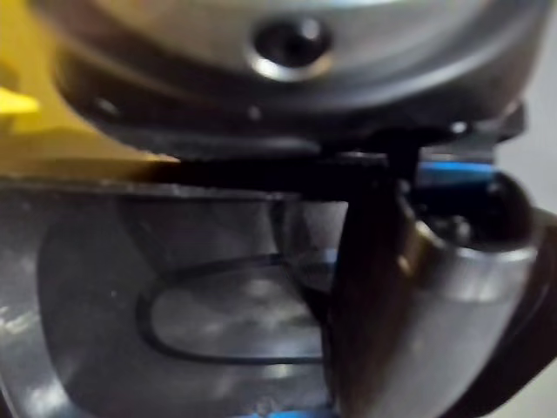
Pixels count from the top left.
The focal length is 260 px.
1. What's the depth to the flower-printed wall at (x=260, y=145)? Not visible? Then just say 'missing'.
missing
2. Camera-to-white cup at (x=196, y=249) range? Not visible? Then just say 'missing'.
missing
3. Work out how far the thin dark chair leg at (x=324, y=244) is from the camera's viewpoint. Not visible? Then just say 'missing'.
missing
